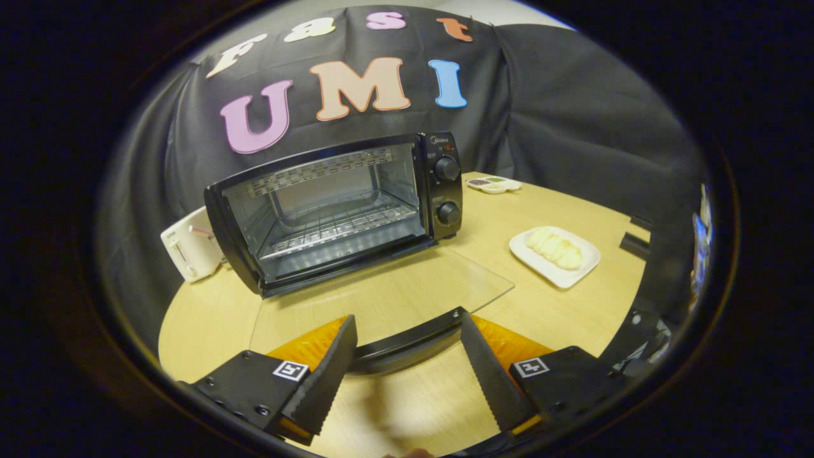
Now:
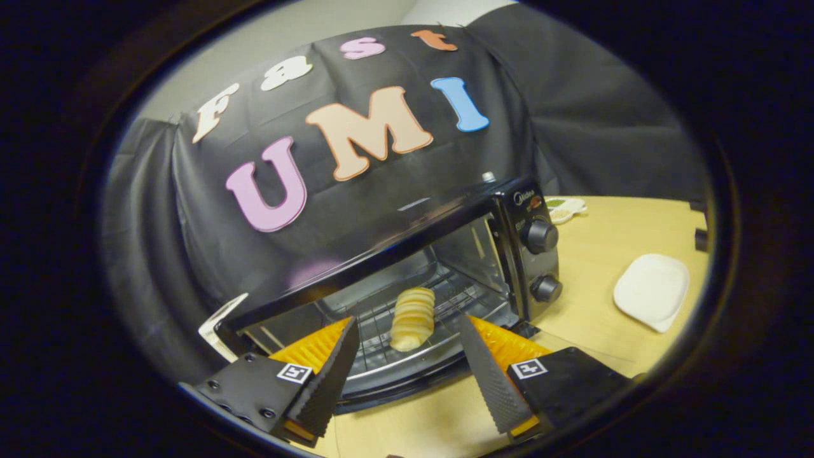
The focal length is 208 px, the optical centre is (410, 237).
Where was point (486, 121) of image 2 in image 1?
[464, 102]
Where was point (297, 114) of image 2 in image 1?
[304, 63]
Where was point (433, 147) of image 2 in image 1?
[408, 111]
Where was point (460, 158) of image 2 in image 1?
[428, 125]
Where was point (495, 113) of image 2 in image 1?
[475, 99]
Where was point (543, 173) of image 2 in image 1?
[502, 158]
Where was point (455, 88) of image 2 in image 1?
[448, 70]
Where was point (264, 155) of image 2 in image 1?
[264, 91]
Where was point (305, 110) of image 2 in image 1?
[312, 62]
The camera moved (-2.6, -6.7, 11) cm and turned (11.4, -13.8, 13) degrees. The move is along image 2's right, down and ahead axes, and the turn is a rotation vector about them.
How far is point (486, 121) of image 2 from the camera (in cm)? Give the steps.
In image 1: (464, 102)
Lens distortion: too large to triangulate
Depth by eye ≈ 68.1 cm
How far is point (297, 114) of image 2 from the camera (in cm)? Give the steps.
In image 1: (304, 63)
Lens distortion: too large to triangulate
Depth by eye ≈ 52.4 cm
